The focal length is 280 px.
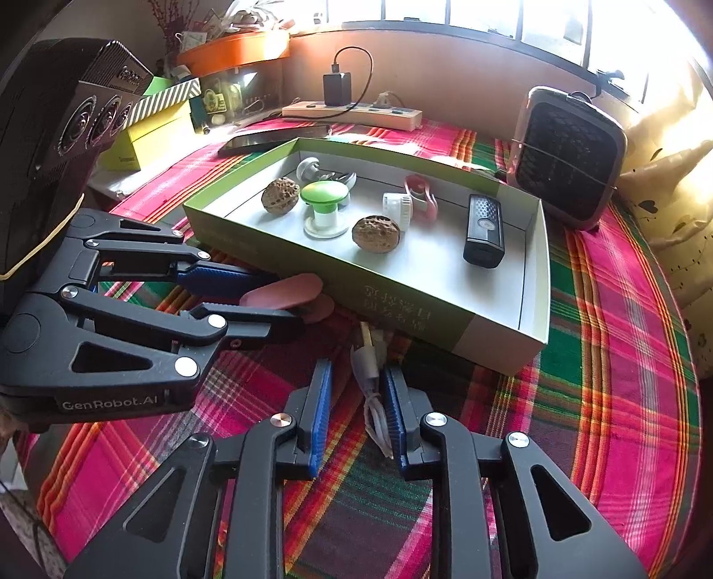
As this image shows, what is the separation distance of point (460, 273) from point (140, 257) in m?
0.18

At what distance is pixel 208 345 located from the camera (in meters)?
0.09

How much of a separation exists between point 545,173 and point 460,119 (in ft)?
1.10

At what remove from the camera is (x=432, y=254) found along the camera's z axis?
17.9 cm

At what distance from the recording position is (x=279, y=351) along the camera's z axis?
5.40 inches

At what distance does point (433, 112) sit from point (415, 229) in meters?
0.43

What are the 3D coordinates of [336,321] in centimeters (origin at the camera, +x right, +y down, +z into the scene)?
(-1.0, 1.2, 14.8)

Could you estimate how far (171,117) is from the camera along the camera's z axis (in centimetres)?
34.8

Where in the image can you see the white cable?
[372, 387]

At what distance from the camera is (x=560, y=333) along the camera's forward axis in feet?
0.46

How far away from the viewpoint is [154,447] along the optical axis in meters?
0.10

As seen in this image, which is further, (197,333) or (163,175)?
(163,175)

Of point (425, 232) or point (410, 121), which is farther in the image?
point (410, 121)

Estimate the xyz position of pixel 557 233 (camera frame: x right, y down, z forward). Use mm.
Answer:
(198, -64, 208)

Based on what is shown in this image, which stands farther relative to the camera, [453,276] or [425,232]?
[425,232]

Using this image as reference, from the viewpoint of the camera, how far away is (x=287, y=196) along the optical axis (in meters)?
0.20

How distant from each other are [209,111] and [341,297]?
0.67 meters

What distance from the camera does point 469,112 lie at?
0.41m
